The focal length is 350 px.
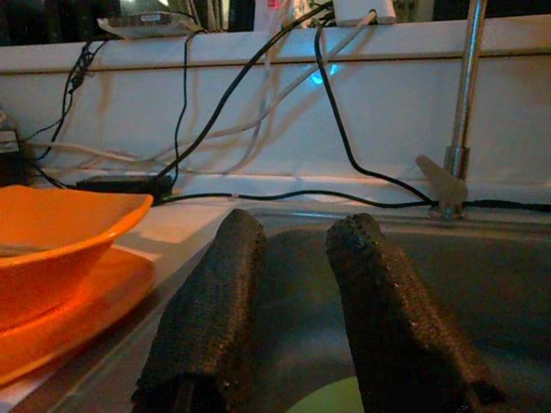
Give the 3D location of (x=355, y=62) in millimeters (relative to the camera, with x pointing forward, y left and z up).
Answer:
(439, -103, 179)

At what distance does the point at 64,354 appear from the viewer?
6.65 inches

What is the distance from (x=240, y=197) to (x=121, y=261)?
0.24 m

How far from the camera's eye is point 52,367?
16.7 centimetres

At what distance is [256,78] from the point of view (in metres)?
0.47

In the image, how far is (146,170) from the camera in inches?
21.24

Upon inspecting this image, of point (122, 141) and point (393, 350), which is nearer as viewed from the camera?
point (393, 350)

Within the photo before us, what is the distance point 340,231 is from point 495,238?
0.36 metres

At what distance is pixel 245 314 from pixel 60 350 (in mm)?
149

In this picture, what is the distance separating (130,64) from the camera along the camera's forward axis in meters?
0.50

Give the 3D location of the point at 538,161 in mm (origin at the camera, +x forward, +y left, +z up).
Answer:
(429, -332, 51)

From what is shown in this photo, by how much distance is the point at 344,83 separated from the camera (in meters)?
0.45

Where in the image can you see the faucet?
(466, 95)

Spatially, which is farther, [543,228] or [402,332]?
[543,228]

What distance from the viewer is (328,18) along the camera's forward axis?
42.9 cm

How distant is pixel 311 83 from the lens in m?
0.46

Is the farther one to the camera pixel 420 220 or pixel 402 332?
pixel 420 220

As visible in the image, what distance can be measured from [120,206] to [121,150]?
0.31m
